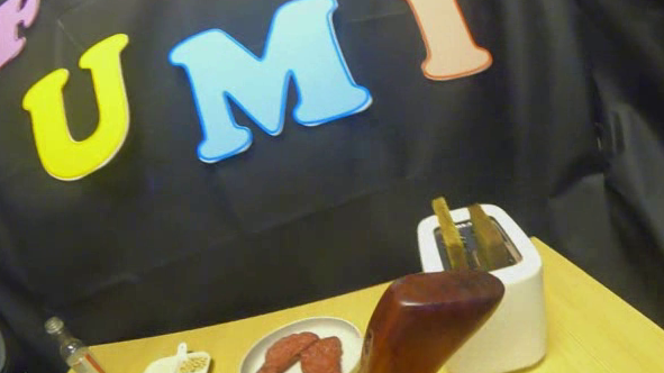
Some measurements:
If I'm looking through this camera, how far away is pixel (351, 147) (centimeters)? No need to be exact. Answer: It's 73 cm away.
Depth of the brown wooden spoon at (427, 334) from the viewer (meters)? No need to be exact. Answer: 0.08 m, roughly.
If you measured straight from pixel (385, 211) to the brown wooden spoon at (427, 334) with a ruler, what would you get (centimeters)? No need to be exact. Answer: Estimated: 68 cm.
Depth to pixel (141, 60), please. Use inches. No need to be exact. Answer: Pixel (141, 60) sits about 27 in away.
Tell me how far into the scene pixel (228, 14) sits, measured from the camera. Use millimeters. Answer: Roughly 684 mm.
